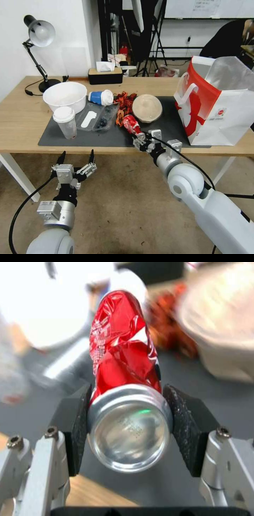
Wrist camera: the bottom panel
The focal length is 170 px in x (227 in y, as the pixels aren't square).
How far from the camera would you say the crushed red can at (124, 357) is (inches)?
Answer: Around 5.2 in
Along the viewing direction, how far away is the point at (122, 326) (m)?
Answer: Around 0.146 m
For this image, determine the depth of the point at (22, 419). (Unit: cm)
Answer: Around 30.3 cm
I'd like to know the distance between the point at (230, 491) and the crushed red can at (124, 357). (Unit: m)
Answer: Around 0.089 m
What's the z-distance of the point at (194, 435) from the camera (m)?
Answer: Around 0.095 m
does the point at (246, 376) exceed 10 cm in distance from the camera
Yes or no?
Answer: Yes
